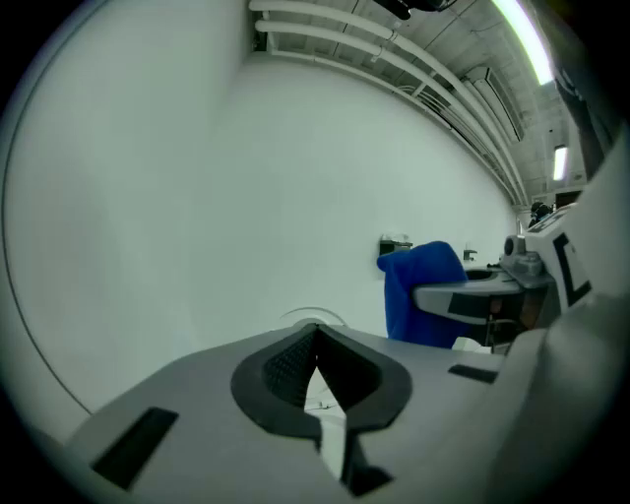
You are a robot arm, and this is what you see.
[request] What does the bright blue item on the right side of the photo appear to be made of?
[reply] It appears to be made of soft fabric.
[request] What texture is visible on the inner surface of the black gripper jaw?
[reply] The inner surface has a fine, grid-like texture.
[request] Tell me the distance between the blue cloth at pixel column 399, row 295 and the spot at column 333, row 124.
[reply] approx. 104 cm
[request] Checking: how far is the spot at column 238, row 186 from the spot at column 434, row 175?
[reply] approx. 142 cm
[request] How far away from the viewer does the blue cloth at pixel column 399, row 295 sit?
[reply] approx. 13 cm
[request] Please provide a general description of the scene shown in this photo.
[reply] The photo is a wide-angle view from a gripper, whose grey body and black jaws fill the lower part of the frame. A large pale wall occupies the middle, with a blue item and another grey and black device to the right. Pipes and bright lights run along the ceiling above.
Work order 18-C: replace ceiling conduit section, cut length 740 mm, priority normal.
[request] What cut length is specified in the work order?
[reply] 740 mm
